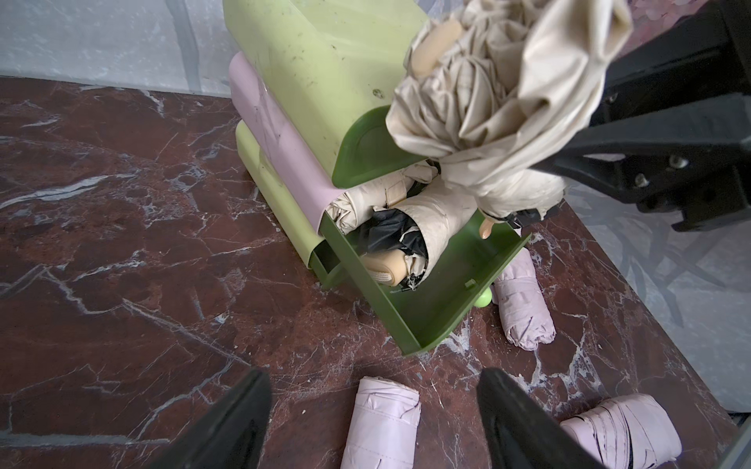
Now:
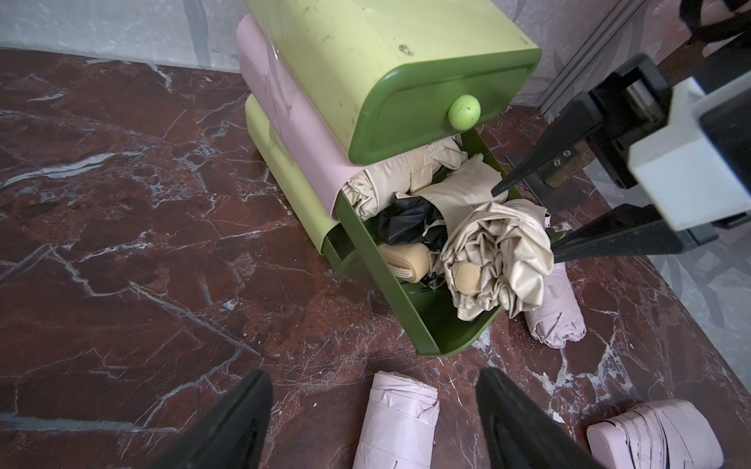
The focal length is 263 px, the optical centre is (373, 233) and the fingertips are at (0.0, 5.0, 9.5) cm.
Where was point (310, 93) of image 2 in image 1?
[297, 125]
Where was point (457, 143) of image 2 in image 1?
[428, 161]
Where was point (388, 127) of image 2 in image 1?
[366, 156]
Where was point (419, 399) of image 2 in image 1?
[402, 401]
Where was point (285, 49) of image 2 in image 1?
[275, 87]
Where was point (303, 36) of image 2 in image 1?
[290, 80]
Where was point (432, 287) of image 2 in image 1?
[410, 286]
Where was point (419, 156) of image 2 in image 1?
[395, 175]
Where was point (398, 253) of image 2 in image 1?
[377, 260]
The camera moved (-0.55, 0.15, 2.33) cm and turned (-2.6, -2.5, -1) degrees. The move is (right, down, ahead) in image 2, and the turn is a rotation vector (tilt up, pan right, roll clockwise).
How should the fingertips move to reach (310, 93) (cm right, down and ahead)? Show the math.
Match in image 1: (297, 125)
Lens distortion: small
With the camera's turn undone = (297, 125) rotated by (2.6, 2.5, 1) degrees = (310, 111)
Disparity in y = 111 - 93 = 18 px
Pixels from centre = 111 - 233 = -122 px
Depth = (focal length × move down - pixels from centre × move ahead) / disparity = (263 × 0.15 - (-122) × 2.33) / 18 = (39.45 - (-284.26)) / 18 = 323.71 / 18 = 18.0 cm
Right of the camera ≈ -4.3 cm
Down from the camera ≈ -8.9 cm
Offset = (right, down, depth) - fingertips = (-4.3, -8.9, 18.0) - (0.0, 5.0, 9.5) = (-4.3, -13.9, 8.5) cm
If I closed now, would that point be between the fingertips? no
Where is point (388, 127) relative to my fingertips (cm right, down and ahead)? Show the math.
Match in image 1: (366, 156)
Lens distortion: small, but non-square pixels can throw off triangulation
Depth ≈ 17.1 cm
Right of the camera ≈ 1.0 cm
Down from the camera ≈ -6.4 cm
Offset = (right, down, depth) - fingertips = (1.0, -6.4, 17.1) - (0.0, 5.0, 9.5) = (1.0, -11.4, 7.6) cm
If I closed now, would that point be between the fingertips? no
